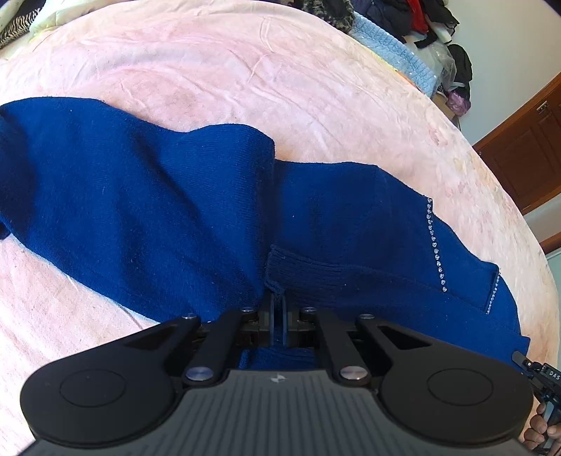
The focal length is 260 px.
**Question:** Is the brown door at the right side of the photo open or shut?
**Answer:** The brown door appears to be shut.

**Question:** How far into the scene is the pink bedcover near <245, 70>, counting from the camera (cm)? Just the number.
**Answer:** 23.2

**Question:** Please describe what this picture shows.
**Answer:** The picture shows a dark blue garment spread on a pale pink fabric surface, with black gripper jaws in the foreground, part of a hand at the right edge, and assorted fabric items and a brown door in the background.

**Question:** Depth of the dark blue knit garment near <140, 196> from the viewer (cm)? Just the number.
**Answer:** 14.3

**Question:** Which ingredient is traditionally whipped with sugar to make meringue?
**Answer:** Egg whites.

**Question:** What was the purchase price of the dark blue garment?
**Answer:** The purchase price of the garment cannot be determined from the photo.

